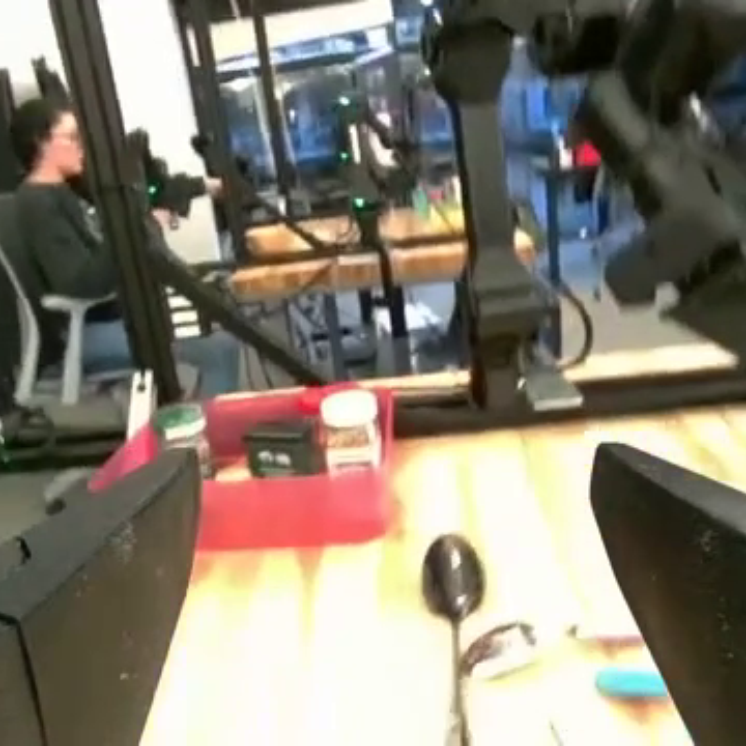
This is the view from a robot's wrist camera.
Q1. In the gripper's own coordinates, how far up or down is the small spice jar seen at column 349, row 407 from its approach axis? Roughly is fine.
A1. Down: 17 centimeters

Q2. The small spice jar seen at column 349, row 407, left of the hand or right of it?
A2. Left

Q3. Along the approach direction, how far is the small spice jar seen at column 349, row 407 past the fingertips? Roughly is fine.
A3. 41 centimeters

